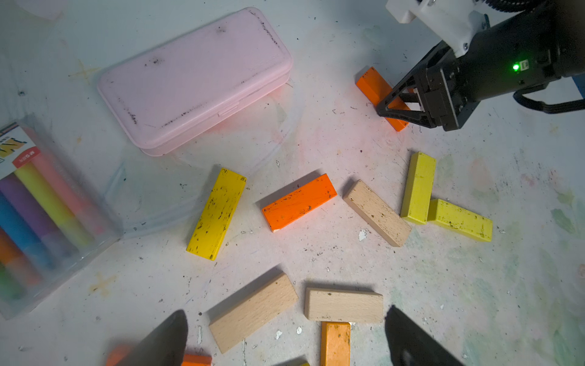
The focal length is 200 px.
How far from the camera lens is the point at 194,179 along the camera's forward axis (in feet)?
0.753

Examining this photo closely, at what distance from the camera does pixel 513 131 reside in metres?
0.336

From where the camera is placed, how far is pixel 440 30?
17.8 cm

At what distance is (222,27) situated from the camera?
9.09 inches

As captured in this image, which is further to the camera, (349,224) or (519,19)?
(349,224)

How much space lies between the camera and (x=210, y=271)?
0.218 meters

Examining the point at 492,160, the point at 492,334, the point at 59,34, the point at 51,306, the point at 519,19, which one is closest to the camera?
the point at 519,19

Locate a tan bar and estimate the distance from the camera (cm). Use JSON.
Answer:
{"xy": [253, 312], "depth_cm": 20.8}

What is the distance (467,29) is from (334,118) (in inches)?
5.50

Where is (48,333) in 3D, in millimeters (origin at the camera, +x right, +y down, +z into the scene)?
(-217, 117, 186)

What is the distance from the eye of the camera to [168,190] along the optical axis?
0.223m

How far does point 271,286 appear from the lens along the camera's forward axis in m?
0.215

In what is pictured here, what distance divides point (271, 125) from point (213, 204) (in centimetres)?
11.4

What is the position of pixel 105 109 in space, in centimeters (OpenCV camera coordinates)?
(-19.7, -8.9, 22.4)

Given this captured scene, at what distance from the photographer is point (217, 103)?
0.716 feet

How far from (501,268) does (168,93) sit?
1.564 feet

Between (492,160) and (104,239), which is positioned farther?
(492,160)

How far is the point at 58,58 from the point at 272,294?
13.03 inches
